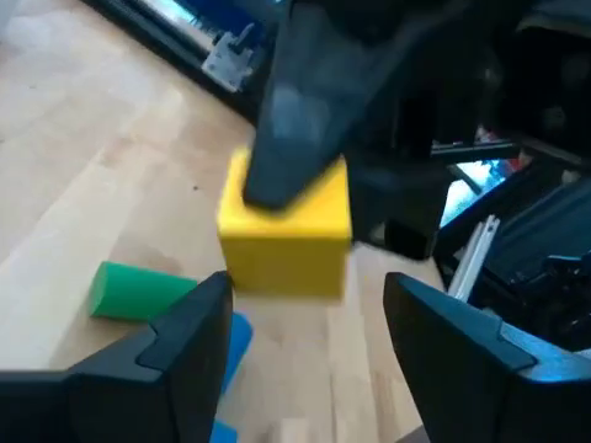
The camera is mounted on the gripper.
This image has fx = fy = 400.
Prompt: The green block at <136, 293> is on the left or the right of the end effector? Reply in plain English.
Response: With the gripper as reference, the green block at <136, 293> sits to the left.

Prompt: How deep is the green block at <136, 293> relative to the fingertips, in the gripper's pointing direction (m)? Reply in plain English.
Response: Looking down the gripper's axis, the fingertips are behind the green block at <136, 293> by 0.097 m.

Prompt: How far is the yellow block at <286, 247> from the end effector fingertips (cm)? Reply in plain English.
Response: From the fingertips, the distance to the yellow block at <286, 247> comes to 2.4 cm.

